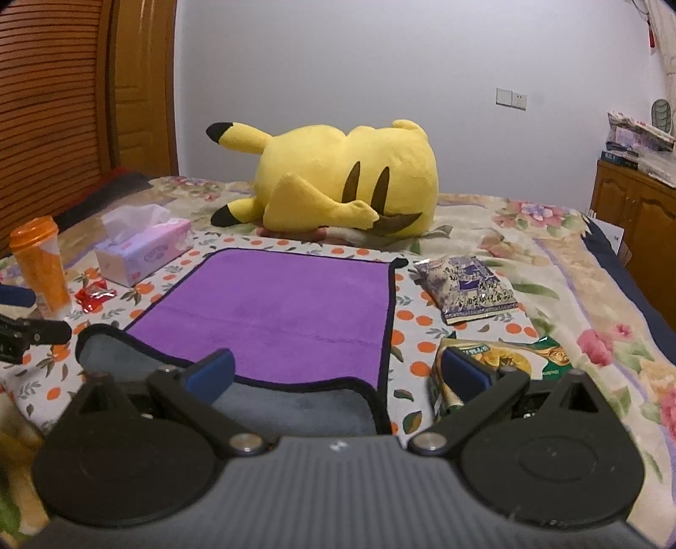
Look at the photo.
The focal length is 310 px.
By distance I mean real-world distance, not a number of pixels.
Estimate the distance that separates the spot at (407,489) and the spot at (212,312).
The spot at (407,489) and the spot at (212,312) are 13.8 in apart.
Estimate the distance that separates the spot at (553,137) and the spot at (342,203).
The spot at (553,137) and the spot at (342,203) are 58.6 in apart.
Estimate the distance that separates the spot at (123,373) and the spot at (113,319).
The spot at (123,373) and the spot at (113,319) are 5.7 in apart.
Next: the spot at (342,203) or the spot at (553,137), which is closer to the camera?
Comparing how far the spot at (342,203) and the spot at (553,137) are from the camera, the nearer is the spot at (342,203).
What is the depth value of the spot at (407,489)?
In camera coordinates, the spot at (407,489) has a depth of 1.7 in.
Say the depth of the spot at (166,363).
From where the picture was taken, the spot at (166,363) is about 9.7 in away.
At what distance from the camera does the spot at (212,312) appear?
Measured from the camera, the spot at (212,312) is 13.8 in away.
